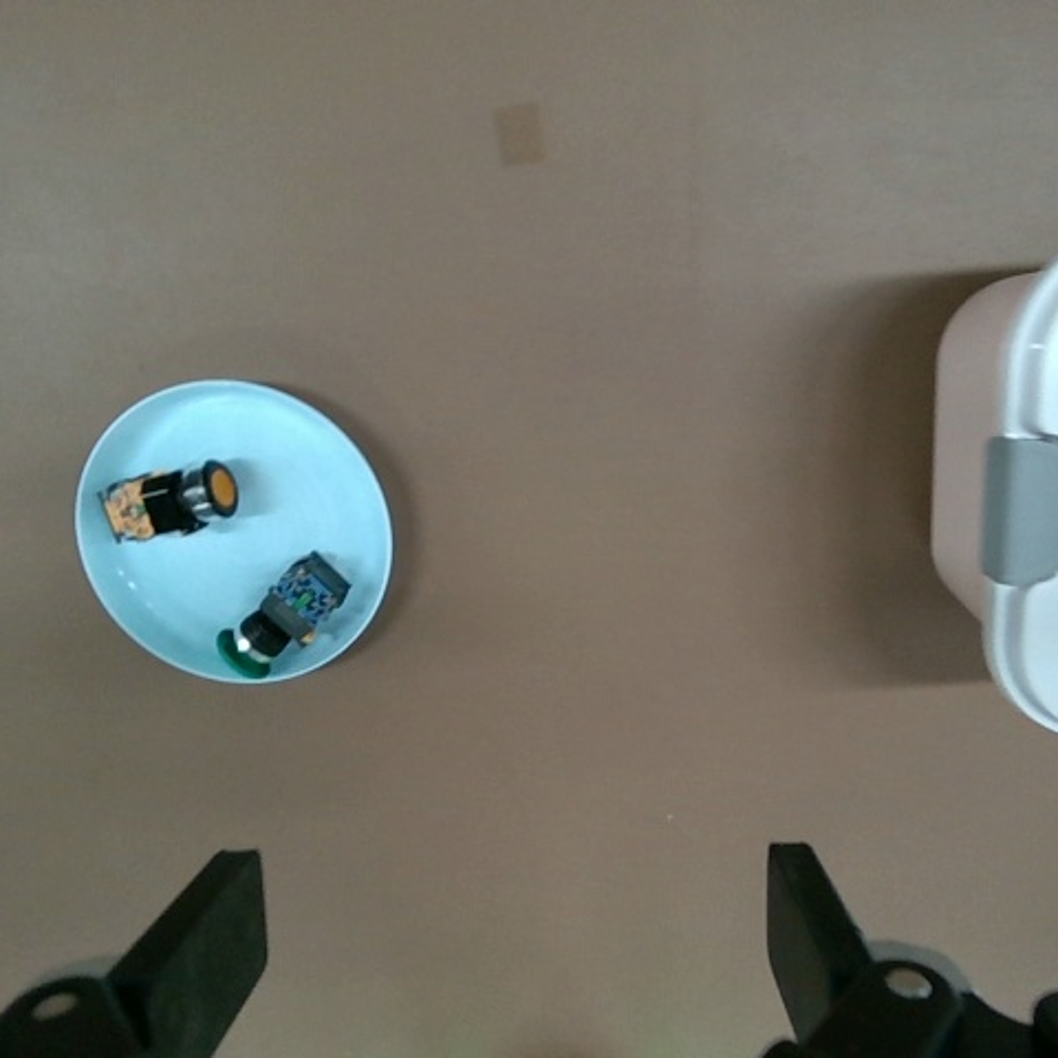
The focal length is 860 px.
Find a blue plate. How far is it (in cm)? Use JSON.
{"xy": [311, 494], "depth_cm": 51.3}
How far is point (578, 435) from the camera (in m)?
0.506
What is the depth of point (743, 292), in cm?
48.5
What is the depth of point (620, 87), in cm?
45.6
